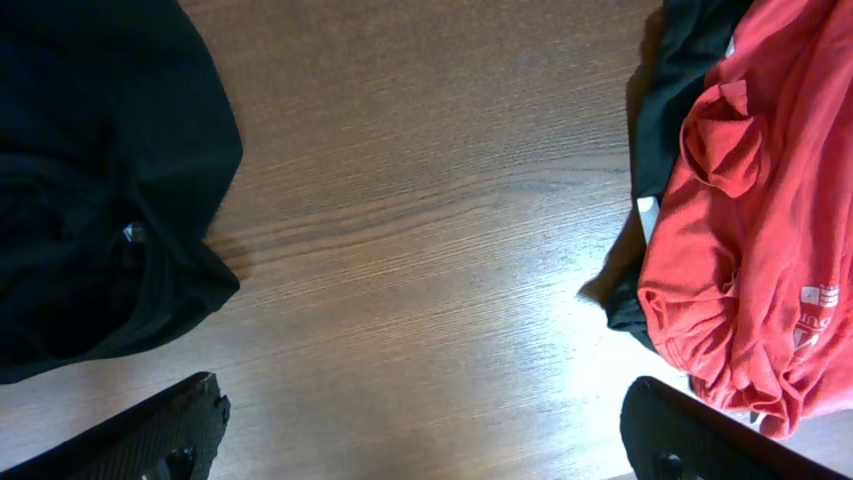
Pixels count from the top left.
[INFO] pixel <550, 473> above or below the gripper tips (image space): Below.
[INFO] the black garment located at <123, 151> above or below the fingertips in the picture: Above.
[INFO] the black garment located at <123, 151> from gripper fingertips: 0.28 meters.
